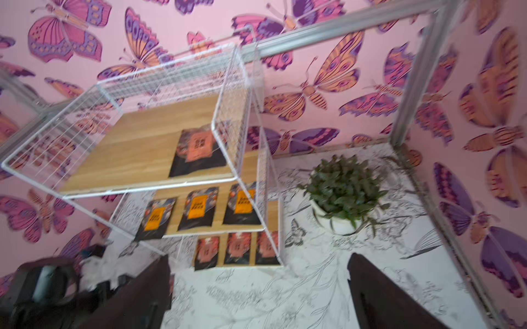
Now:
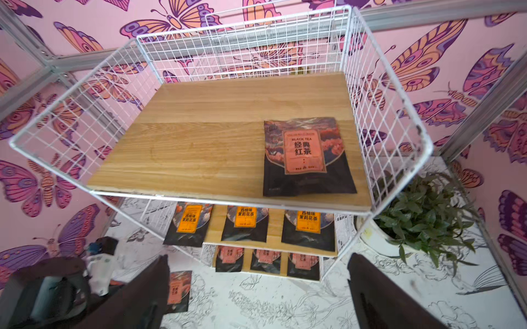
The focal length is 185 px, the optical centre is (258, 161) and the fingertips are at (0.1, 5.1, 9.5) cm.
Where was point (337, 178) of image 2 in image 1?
[216, 159]
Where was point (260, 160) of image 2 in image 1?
[173, 156]
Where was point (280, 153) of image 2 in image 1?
[186, 149]
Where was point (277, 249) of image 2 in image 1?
[220, 231]
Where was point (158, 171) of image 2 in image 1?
[107, 174]
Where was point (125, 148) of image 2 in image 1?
[88, 163]
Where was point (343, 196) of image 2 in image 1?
[217, 169]
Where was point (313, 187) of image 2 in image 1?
[199, 167]
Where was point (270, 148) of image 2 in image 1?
[181, 147]
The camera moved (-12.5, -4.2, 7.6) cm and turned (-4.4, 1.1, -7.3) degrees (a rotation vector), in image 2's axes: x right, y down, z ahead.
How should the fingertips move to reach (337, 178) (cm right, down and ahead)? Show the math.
In image 1: (216, 159)
Lens distortion: small
With the camera's turn undone = (216, 159) rotated by (4.4, -1.1, 7.3) degrees = (214, 139)
Parallax in x = 214 - 337 = -123 px
Pixels from centre = 214 - 258 = -44 px
Depth = (focal length * move right - pixels from centre * move ahead) / parallax = (185 * (-12.5) - (-44) * 7.6) / (-123) = (-2312.5 - (-334.4)) / (-123) = -1978.1 / (-123) = 16.1 cm
Right of the camera = (x - centre x) * depth / focal length = (337 - 258) * 16.1 / 185 = 6.9 cm
Down from the camera = (y - centre y) * depth / focal length = (178 - 161) * 16.1 / 185 = 1.5 cm
From the fingertips = (right, down, depth) - fingertips = (6.9, 1.5, 16.1) - (0.1, 5.1, 9.5) = (6.8, -3.6, 6.6) cm
If I closed now, would that point be between the fingertips? no
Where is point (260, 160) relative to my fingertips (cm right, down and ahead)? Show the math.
In image 1: (173, 156)
Lens distortion: small
With the camera's turn undone = (173, 156) rotated by (4.4, -1.1, 7.3) degrees = (170, 130)
Parallax in x = 170 - 260 = -90 px
Pixels from centre = 170 - 258 = -88 px
Depth = (focal length * move right - pixels from centre * move ahead) / parallax = (185 * (-12.5) - (-88) * 7.6) / (-90) = (-2312.5 - (-668.8)) / (-90) = -1643.7 / (-90) = 18.3 cm
Right of the camera = (x - centre x) * depth / focal length = (260 - 258) * 18.3 / 185 = 0.2 cm
Down from the camera = (y - centre y) * depth / focal length = (160 - 161) * 18.3 / 185 = -0.1 cm
From the fingertips = (right, down, depth) - fingertips = (0.2, -0.1, 18.3) - (0.1, 5.1, 9.5) = (0.1, -5.2, 8.8) cm
If I closed now, would that point be between the fingertips? no
